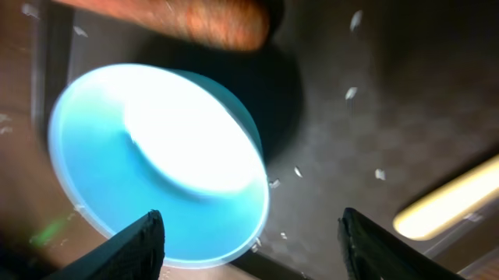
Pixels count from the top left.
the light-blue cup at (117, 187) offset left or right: left: 88 millimetres
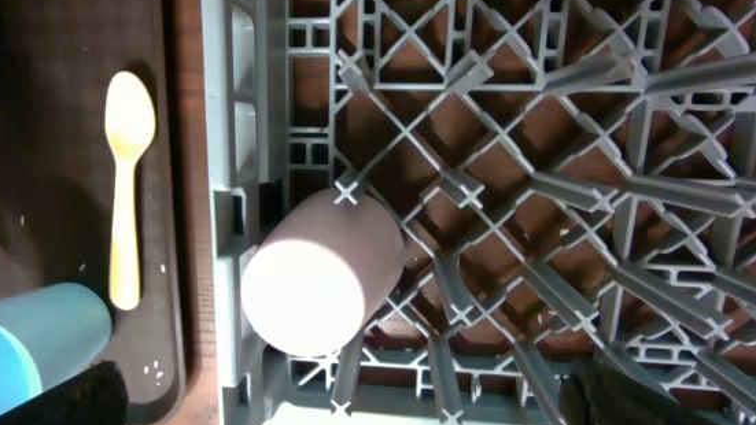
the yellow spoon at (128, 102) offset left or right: left: 131 millimetres
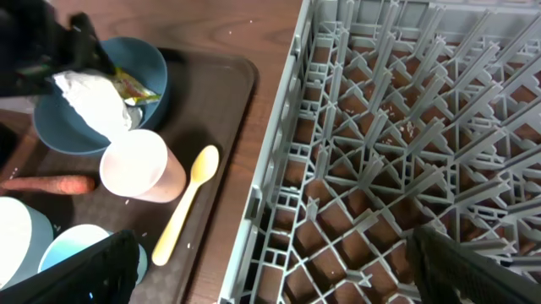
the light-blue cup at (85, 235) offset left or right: left: 184 millimetres
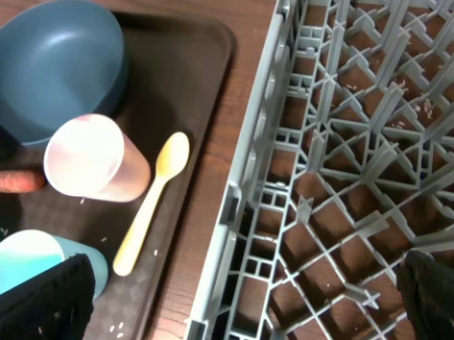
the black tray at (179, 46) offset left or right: left: 82 millimetres
